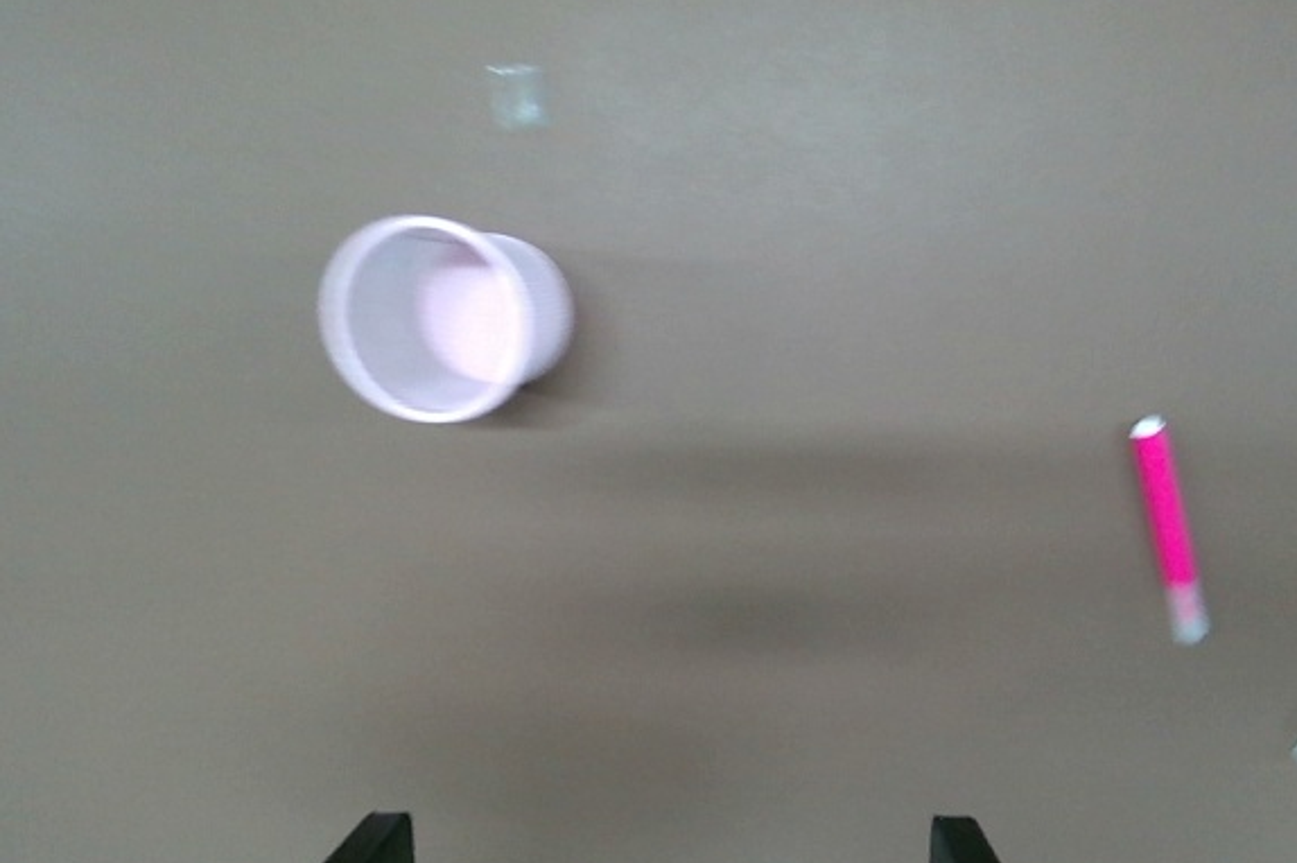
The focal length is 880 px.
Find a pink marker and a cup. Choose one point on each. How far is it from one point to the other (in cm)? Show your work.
Pink marker: at (1153, 439), depth ≈ 46.9 cm
Cup: at (444, 315), depth ≈ 45.5 cm
Difference across the image ≈ 38.2 cm
Depth difference = 46.9 - 45.5 = 1.4 cm
Total distance = √(difference across the image² + depth difference²) = √(38.2² + 1.4²) = 38.2 cm
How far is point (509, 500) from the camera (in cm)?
49.6
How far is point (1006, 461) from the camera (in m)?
0.48
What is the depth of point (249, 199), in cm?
45.3
